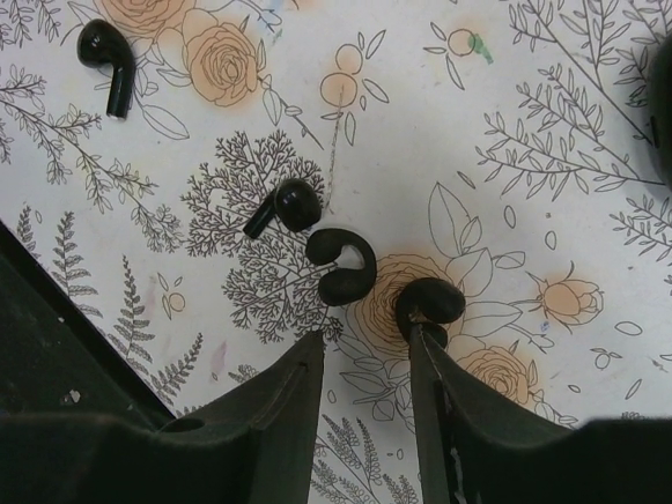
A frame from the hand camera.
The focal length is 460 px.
**Question:** left or right of the gripper, the earbud at 101,45?
**Answer:** left

**Question:** If the end effector travels 38 mm straight along where it's pointed, does it stop short of the earbud at 101,45? (Y/N)
**Answer:** Y

